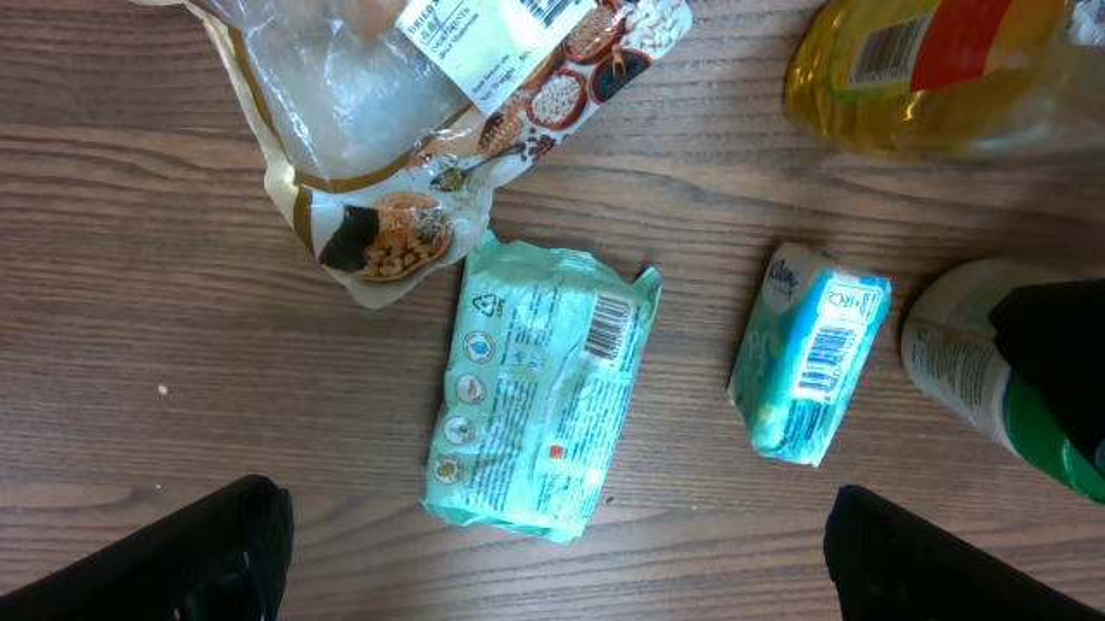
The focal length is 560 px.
Q1. With the gripper camera fixed, should the yellow bottle be shifted right or left to centre it horizontally?
A1. left

Q2. If you start at the green packet and move toward the yellow bottle in the picture, do you go down or up?
A2. up

Q3. Toward the barcode label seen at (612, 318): does the yellow bottle go closer to the camera or farther from the camera?
A3. farther

Q4. Does the yellow bottle lie farther from the camera than the green packet, or closer to it?
A4. closer

